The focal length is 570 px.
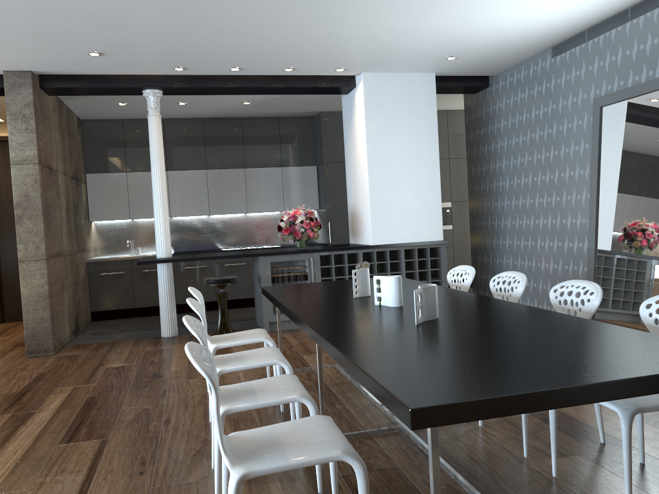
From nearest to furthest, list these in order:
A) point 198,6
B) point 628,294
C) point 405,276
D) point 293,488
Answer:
point 293,488
point 198,6
point 628,294
point 405,276

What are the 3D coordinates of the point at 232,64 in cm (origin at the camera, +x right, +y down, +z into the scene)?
(-104, -196, 614)

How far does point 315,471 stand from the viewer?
9.38ft

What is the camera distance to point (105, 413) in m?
3.97

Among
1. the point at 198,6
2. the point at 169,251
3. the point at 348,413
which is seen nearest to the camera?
the point at 348,413

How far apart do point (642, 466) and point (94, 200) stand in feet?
26.1

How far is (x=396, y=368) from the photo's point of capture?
1940 mm

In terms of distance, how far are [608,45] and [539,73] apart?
109cm

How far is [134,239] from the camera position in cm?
913

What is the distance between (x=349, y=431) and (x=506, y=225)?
15.4 ft

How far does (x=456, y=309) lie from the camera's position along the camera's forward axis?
309cm

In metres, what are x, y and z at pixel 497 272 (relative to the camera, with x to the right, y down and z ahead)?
(2.23, 0.34, 7.60)

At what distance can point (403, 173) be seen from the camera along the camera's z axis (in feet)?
22.8

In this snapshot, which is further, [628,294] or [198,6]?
[628,294]

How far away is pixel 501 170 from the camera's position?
734 cm

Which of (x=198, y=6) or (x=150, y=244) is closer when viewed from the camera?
(x=198, y=6)

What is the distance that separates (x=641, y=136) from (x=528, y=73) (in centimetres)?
202

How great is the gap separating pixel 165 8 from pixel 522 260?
487 cm

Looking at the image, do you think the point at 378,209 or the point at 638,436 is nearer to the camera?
the point at 638,436

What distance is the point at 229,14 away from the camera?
4699 mm

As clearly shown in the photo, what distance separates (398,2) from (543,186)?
2923mm

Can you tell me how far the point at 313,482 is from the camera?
108 inches

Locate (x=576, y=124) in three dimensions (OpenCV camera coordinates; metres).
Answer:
(2.54, -1.26, 5.85)
